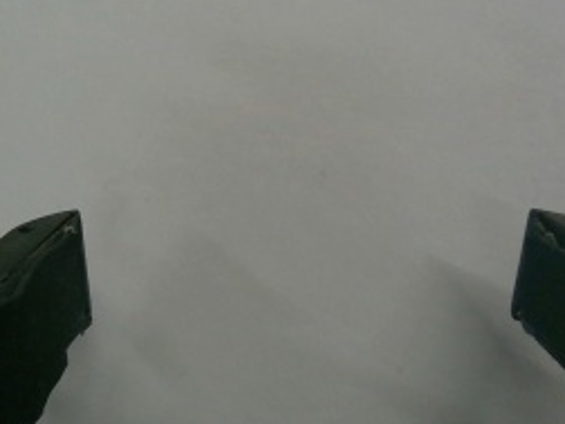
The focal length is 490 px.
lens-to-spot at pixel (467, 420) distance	10.9 cm.
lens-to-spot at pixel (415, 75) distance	14.4 cm.
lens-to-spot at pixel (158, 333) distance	11.5 cm.
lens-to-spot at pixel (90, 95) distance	14.1 cm.
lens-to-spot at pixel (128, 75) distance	14.4 cm.
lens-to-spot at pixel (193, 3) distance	15.6 cm.
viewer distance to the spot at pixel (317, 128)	13.7 cm.
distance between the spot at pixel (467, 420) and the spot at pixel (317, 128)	8.0 cm.
